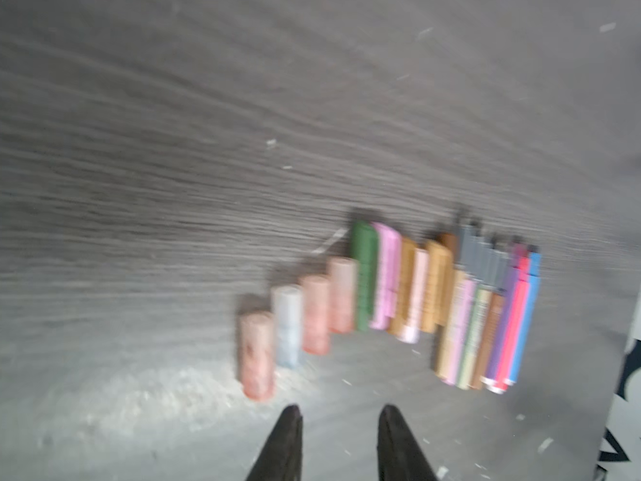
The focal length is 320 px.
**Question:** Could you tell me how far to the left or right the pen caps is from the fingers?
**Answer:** right by 0.4 cm

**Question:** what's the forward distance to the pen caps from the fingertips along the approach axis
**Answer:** 8.0 cm

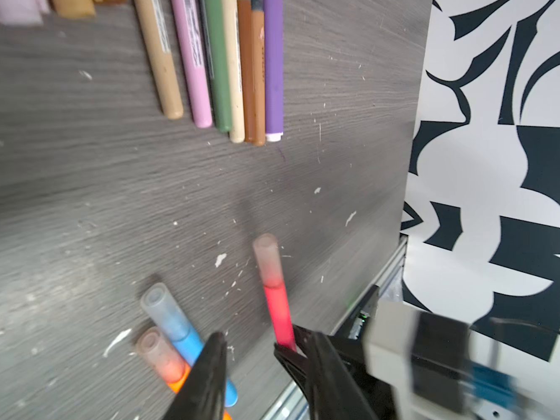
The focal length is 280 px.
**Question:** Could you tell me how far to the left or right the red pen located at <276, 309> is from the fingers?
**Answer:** right by 1.0 cm

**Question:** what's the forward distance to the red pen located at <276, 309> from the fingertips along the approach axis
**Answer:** 9.0 cm

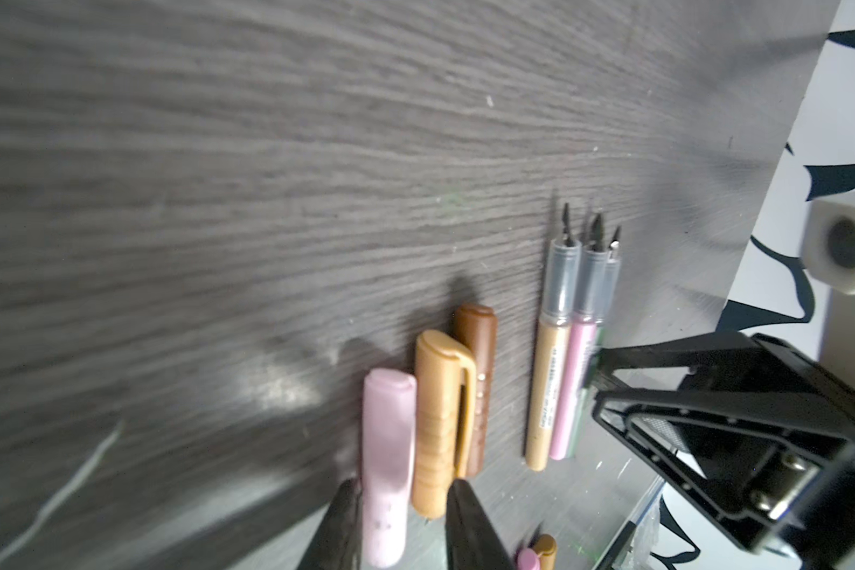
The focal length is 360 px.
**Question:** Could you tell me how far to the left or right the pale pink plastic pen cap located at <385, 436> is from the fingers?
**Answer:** left by 0.3 cm

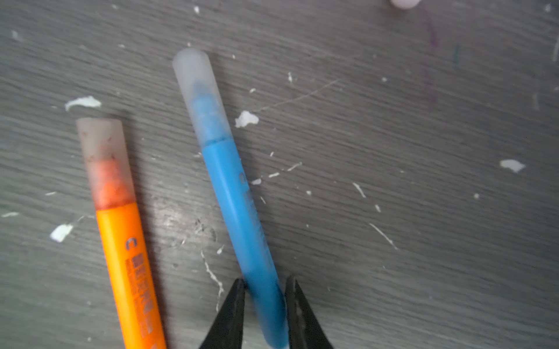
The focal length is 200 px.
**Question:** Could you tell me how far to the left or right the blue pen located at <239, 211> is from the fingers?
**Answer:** left by 1.1 cm

